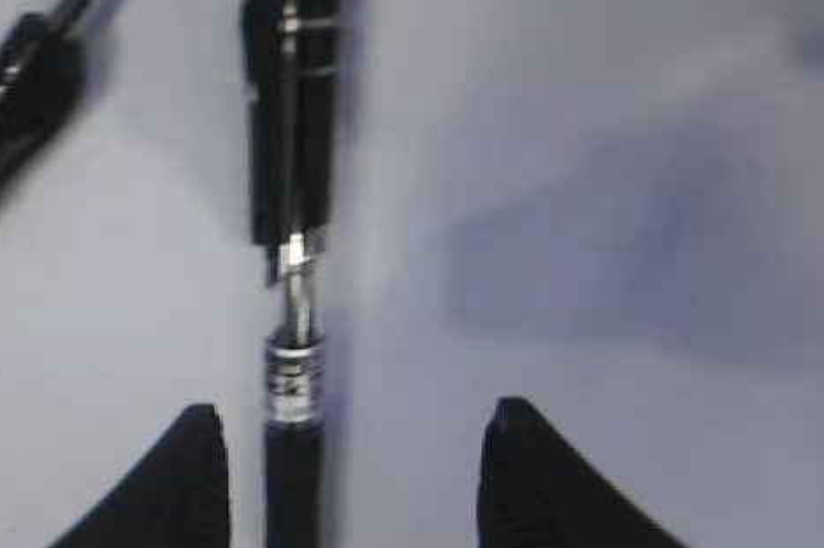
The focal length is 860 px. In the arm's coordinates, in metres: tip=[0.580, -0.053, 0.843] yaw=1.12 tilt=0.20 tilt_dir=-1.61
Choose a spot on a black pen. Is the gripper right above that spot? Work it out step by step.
Black pen: pixel (292, 385)
Going straight down, the gripper lands at: (385, 273)
Error right in the image ≈ -0.016 m
Error up in the image ≈ -0.019 m
Image right, in the arm's axes = (cos(yaw), sin(yaw)) = (cos(1.12), sin(1.12)) = (0.436, 0.900)
Image up, in the arm's axes = (-sin(yaw), cos(yaw)) = (-0.900, 0.436)
Move = error right × image right + error up × image up = -0.016 × (0.436, 0.900) + (-0.019) × (-0.900, 0.436) = (0.010, -0.023) m
New position = tip + move = (0.580, -0.053) + (0.010, -0.023) = (0.590, -0.076) m
Distance to move = √(0.010² + (-0.023)²) = 0.025 m
Lined up (within 0.02 m)? 0.025 ≥ 0.02, so no
